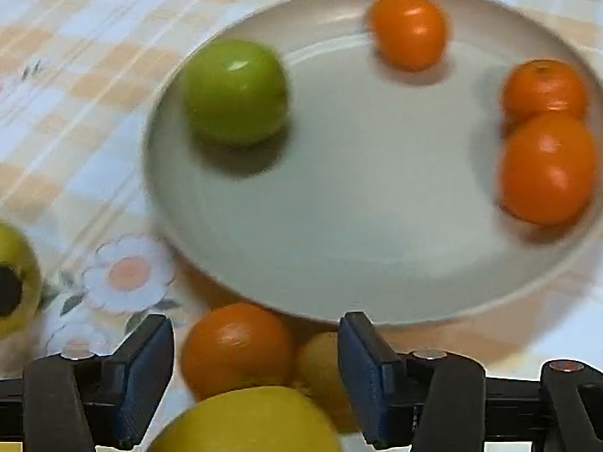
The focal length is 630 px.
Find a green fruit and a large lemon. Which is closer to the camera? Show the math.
Green fruit: pixel (234, 84), depth ≈ 24.6 cm
Large lemon: pixel (248, 443), depth ≈ 13.8 cm
Compare the depths: 13.8 < 24.6
Answer: large lemon
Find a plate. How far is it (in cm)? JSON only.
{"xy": [368, 209], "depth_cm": 24.0}
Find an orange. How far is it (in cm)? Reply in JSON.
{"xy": [549, 159], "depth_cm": 20.2}
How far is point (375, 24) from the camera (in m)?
0.286
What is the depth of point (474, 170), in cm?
24.2
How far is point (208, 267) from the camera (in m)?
0.208
